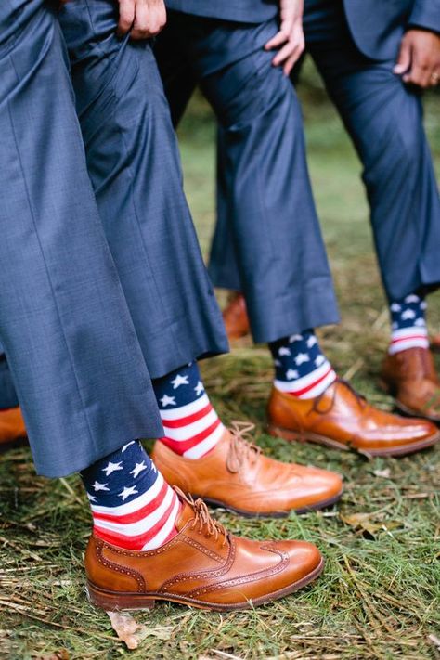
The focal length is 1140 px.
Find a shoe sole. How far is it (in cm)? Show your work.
Pixel: (149, 600)
Edges: (90, 601), (320, 574)
Size in pixels = sqrt((320 - 90)**2 + (601 - 574)**2) = 232 px
Real size ~ 28.8 cm
Distance = focal length * real size / size in pixels = 1140 * 28.8 / 232 = 141.5 cm
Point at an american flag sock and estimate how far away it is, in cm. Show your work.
Pixel: (131, 499)
Edges: (108, 456), (155, 547)
Size in pixels = sqrt((155 - 108)**2 + (547 - 456)**2) = 102 px
Real size ~ 12.6 cm
Distance = focal length * real size / size in pixels = 1140 * 12.6 / 102 = 140.8 cm
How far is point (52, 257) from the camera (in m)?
1.28
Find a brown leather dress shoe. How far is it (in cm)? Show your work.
Pixel: (199, 568)
Edges: (85, 572), (323, 562)
Size in pixels = sqrt((323 - 85)**2 + (572 - 562)**2) = 238 px
Real size ~ 29.7 cm
Distance = focal length * real size / size in pixels = 1140 * 29.7 / 238 = 142.3 cm
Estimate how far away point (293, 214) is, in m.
1.77
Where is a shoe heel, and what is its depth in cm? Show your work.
Pixel: (118, 600)
Edges: (87, 595), (153, 605)
Size in pixels = sqrt((153 - 87)**2 + (605 - 595)**2) = 67 px
Real size ~ 8.3 cm
Distance = focal length * real size / size in pixels = 1140 * 8.3 / 67 = 141.2 cm
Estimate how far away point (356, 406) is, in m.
1.85
